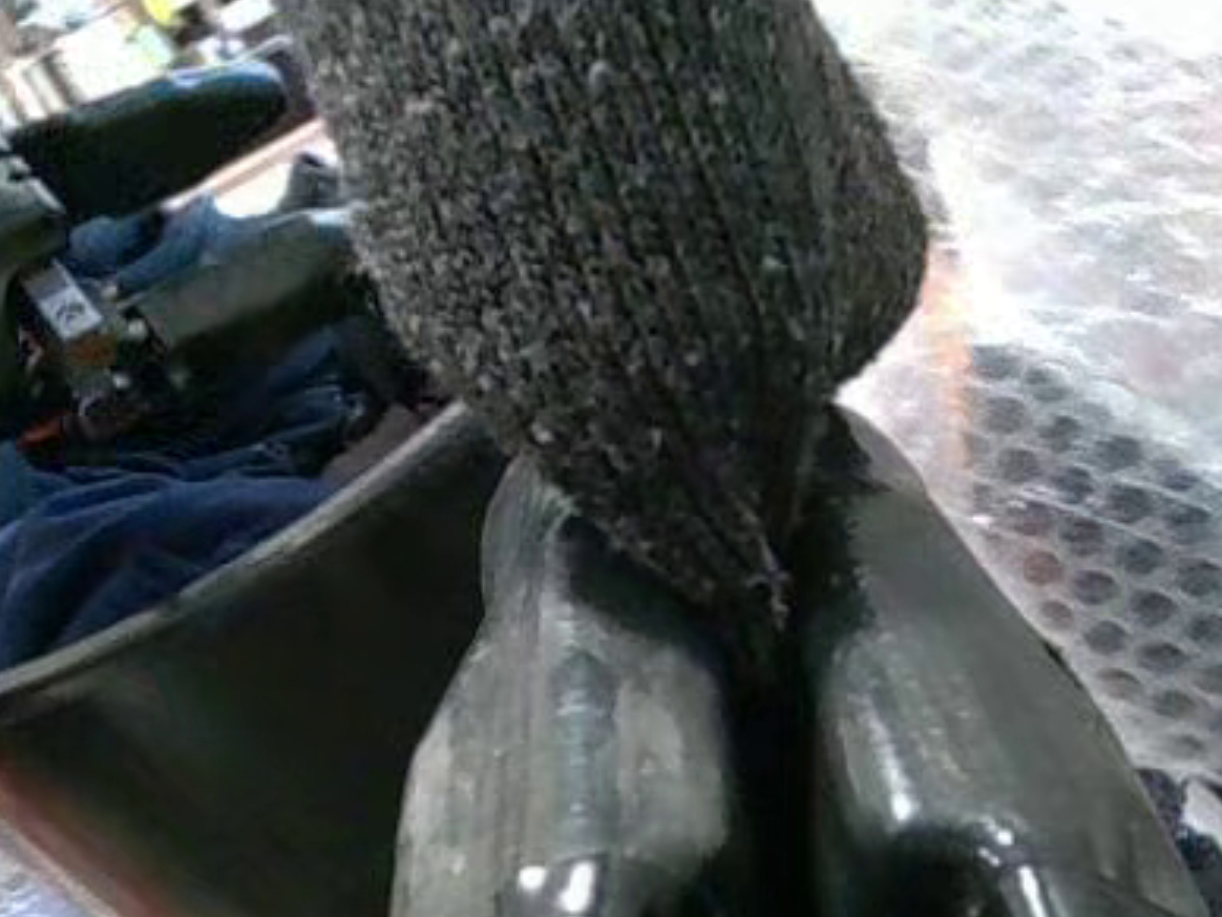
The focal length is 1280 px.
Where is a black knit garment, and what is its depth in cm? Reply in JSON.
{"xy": [637, 215], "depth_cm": 6.0}
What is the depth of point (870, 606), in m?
0.062
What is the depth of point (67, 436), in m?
0.305
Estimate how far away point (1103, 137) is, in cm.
16.6
